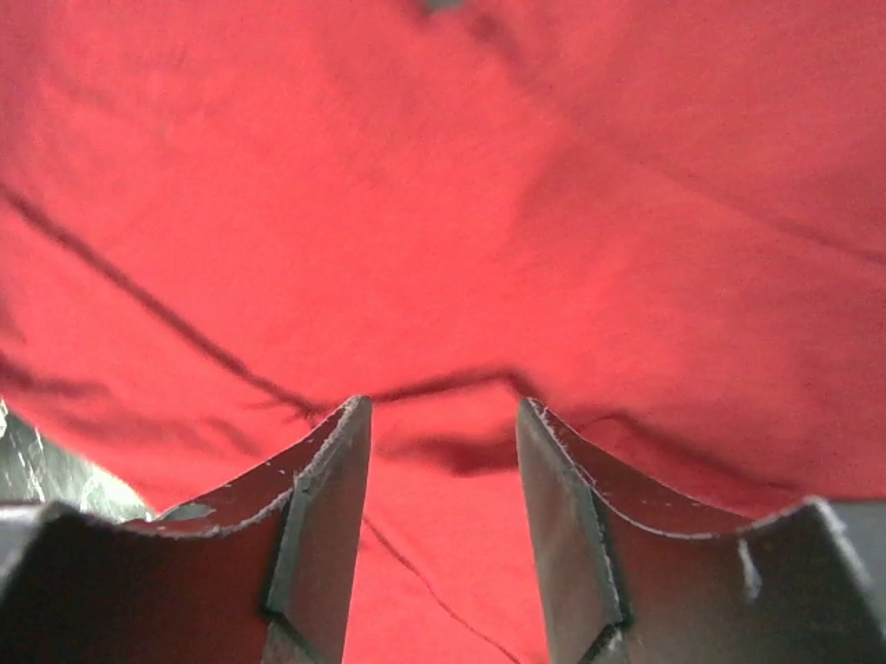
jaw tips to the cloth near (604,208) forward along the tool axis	9.3 cm
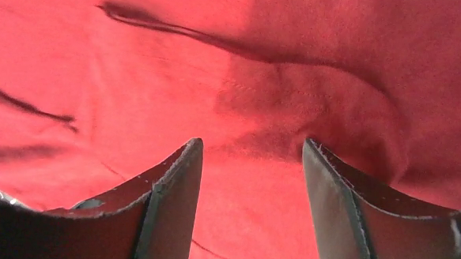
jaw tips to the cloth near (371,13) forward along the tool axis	2.7 cm
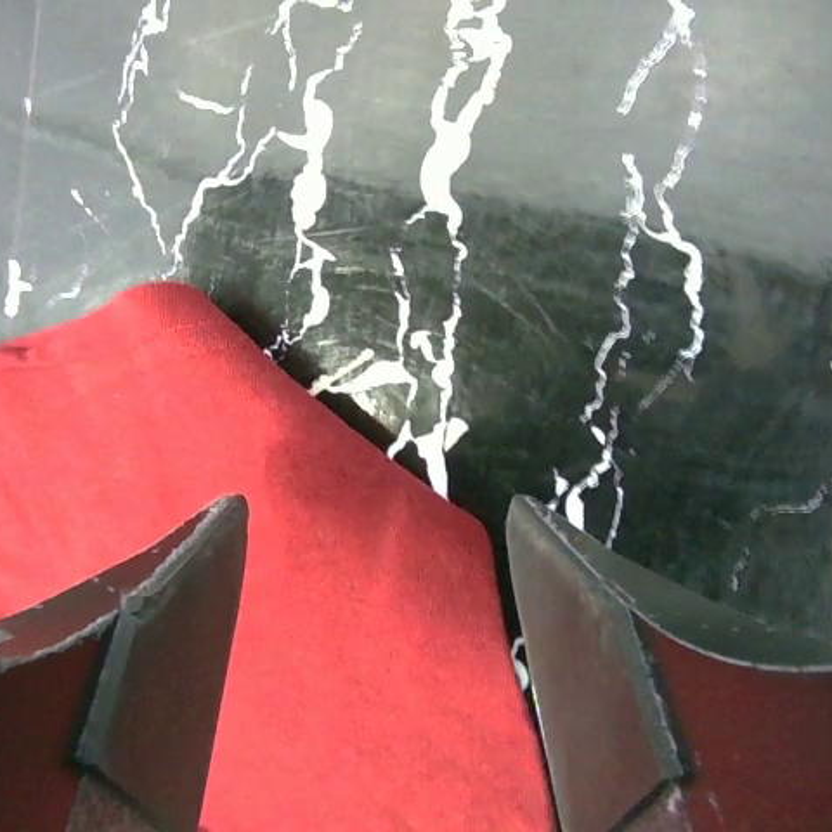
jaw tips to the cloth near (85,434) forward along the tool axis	4.3 cm
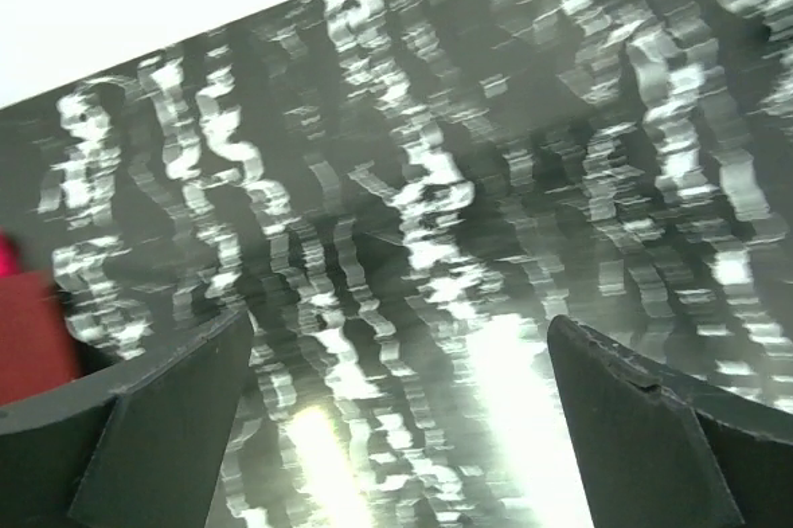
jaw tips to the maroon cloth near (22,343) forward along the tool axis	12.0 cm
